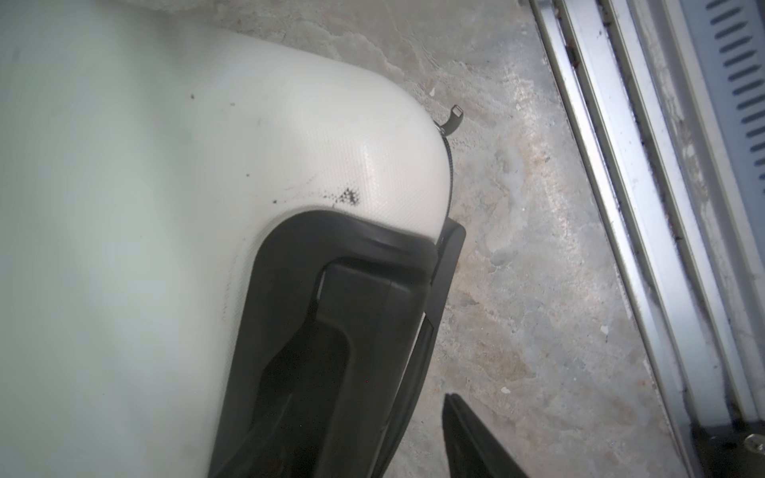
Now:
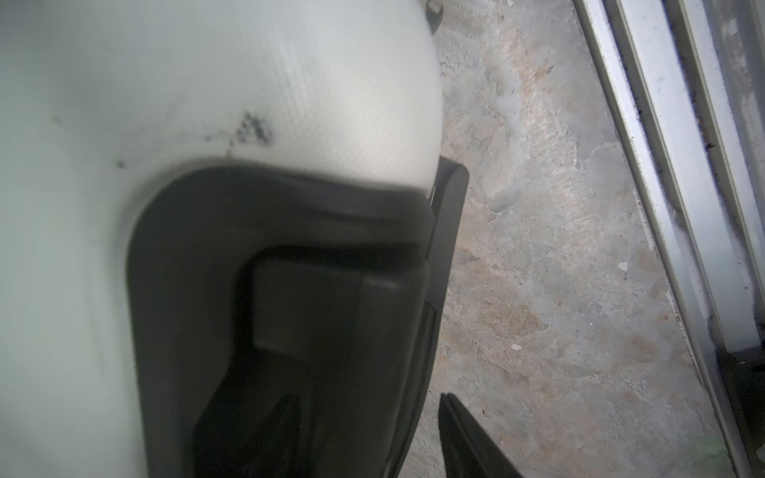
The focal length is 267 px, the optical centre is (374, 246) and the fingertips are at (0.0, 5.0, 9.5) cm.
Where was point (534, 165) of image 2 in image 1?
[530, 231]
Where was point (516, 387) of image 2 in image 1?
[503, 430]
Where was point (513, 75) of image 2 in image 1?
[517, 159]
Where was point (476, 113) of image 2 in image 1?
[485, 184]
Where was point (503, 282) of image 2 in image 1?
[497, 327]
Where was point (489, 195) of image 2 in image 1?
[491, 250]
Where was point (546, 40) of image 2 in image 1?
[545, 137]
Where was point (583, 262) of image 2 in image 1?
[569, 320]
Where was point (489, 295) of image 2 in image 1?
[485, 337]
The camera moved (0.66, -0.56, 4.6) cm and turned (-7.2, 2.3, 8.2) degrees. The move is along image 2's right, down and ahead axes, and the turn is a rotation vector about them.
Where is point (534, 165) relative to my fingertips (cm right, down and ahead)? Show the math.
Match in image 1: (530, 231)
Lens distortion: small
Corrected for the turn = (530, 231) rotated by (7.2, -2.3, -8.2) degrees = (513, 176)
Disparity in x = 513 - 534 = -21 px
Pixels from centre = 513 - 374 = 139 px
Depth = (focal length * move right - pixels from centre * move ahead) / disparity = (267 * 0.66 - 139 * 4.6) / (-21) = (176.22 - 639.4) / (-21) = -463.18 / (-21) = 22.1 cm
Right of the camera ≈ 13.3 cm
Down from the camera ≈ -6.3 cm
Offset = (right, down, depth) - fingertips = (13.3, -6.3, 22.1) - (0.0, 5.0, 9.5) = (13.3, -11.3, 12.6) cm
If I closed now, would that point be between the fingertips? no
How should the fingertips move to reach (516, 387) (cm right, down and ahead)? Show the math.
Match in image 1: (503, 430)
Lens distortion: small, but non-square pixels can throw off triangulation
Depth ≈ 27.8 cm
Right of the camera ≈ 14.8 cm
Down from the camera ≈ 13.7 cm
Offset = (right, down, depth) - fingertips = (14.8, 13.7, 27.8) - (0.0, 5.0, 9.5) = (14.8, 8.7, 18.3) cm
If I closed now, would that point be between the fingertips? no
